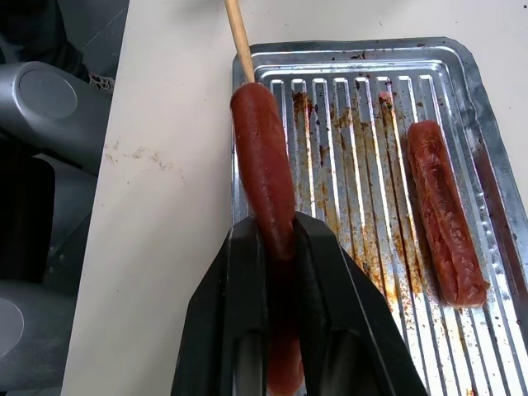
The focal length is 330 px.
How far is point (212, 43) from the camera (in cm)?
21.6
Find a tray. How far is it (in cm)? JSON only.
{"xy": [351, 98], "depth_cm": 19.3}
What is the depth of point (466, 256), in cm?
14.9
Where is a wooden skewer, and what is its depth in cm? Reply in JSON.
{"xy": [235, 20], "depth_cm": 12.8}
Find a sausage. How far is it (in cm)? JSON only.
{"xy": [459, 274], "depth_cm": 14.8}
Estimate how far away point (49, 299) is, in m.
0.306
